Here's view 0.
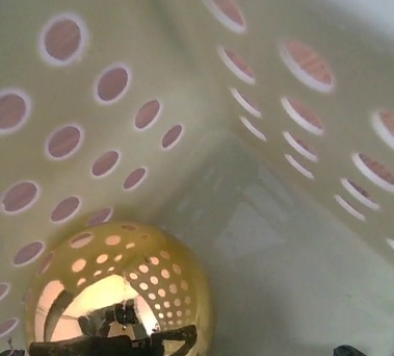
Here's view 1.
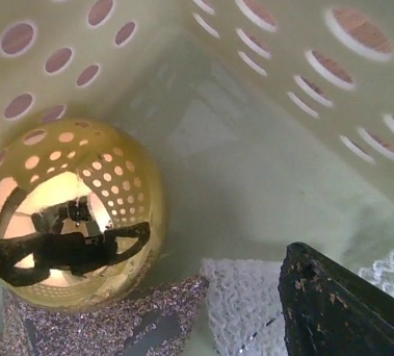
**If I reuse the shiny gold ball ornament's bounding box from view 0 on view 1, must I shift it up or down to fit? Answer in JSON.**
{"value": "up"}

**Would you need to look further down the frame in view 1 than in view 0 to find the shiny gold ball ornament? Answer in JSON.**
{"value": "no"}

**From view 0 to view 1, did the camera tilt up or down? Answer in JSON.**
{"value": "down"}

